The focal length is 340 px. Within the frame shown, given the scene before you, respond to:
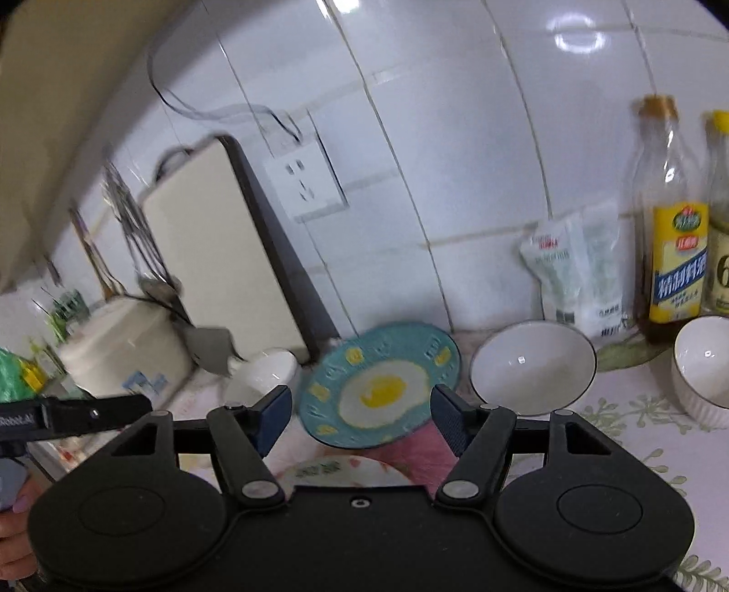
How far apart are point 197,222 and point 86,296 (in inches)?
33.83

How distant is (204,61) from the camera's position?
1.066 feet

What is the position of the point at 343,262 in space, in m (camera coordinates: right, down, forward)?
(-0.022, -0.071, 0.452)

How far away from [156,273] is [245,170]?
0.291 meters

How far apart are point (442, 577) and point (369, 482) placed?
0.255 metres

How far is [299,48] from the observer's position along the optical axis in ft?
0.951

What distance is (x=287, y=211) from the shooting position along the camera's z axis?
42.4 cm

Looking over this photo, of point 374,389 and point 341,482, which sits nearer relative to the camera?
point 341,482

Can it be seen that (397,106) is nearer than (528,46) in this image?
No

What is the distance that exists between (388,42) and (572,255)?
28.7 centimetres

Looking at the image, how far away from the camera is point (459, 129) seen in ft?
0.972

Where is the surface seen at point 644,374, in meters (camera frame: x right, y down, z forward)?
(0.292, 0.060, 0.253)

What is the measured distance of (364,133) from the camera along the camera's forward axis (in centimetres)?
33.4

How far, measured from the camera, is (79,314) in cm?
95.1

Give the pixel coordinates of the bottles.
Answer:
(675, 260)

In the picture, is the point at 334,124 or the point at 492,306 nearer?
the point at 334,124

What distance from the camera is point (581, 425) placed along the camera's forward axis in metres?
0.074

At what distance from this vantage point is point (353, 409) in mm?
391
